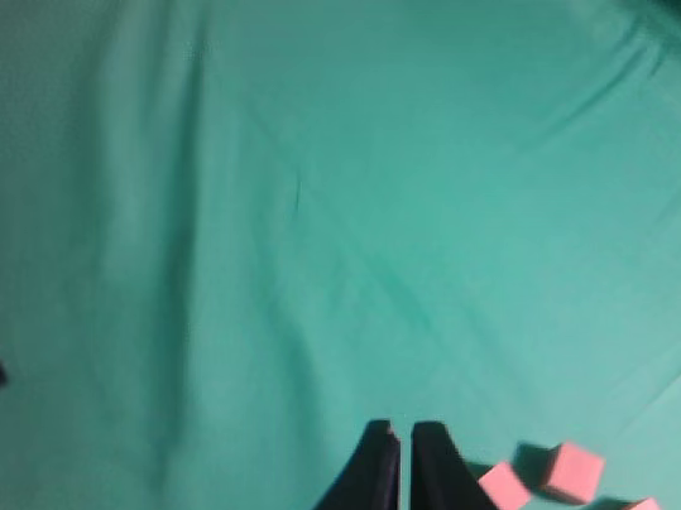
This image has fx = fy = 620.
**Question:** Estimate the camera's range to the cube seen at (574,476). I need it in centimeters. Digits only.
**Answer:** 44.0

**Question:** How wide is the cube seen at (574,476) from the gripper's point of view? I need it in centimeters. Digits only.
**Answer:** 3.5

